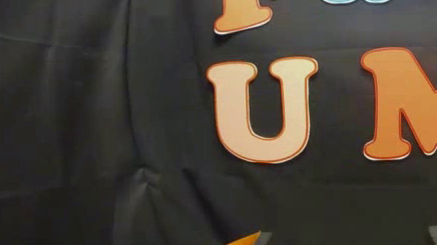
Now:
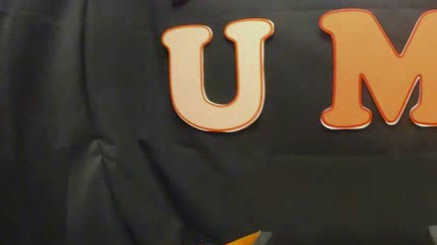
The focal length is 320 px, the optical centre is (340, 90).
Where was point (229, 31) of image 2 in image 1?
[273, 69]
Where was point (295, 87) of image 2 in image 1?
[338, 121]
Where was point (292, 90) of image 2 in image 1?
[335, 124]
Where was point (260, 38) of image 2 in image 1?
[304, 76]
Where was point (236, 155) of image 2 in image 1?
[280, 183]
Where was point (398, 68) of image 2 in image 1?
[435, 102]
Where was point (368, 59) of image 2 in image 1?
[407, 95]
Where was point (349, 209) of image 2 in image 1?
[388, 233]
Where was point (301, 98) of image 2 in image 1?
[344, 131]
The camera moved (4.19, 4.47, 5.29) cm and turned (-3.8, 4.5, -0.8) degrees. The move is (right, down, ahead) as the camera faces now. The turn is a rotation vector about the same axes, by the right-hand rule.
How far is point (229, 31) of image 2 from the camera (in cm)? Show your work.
Same point in image 1: (273, 69)
Lens distortion: too large to triangulate
Estimated depth ≈ 79.5 cm
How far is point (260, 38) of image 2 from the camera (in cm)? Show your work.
Same point in image 1: (304, 76)
Lens distortion: too large to triangulate
Estimated depth ≈ 79.1 cm
